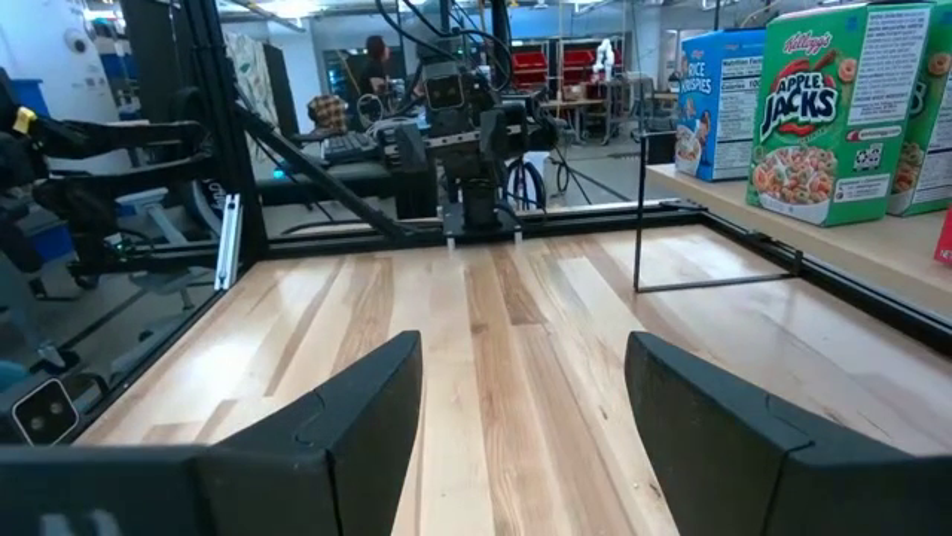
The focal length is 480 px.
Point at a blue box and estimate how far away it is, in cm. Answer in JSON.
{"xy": [722, 54], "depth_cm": 38.9}
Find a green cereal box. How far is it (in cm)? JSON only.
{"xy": [841, 51], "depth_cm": 26.2}
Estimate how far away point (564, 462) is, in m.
0.323
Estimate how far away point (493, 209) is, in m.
0.777
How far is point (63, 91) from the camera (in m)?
2.920
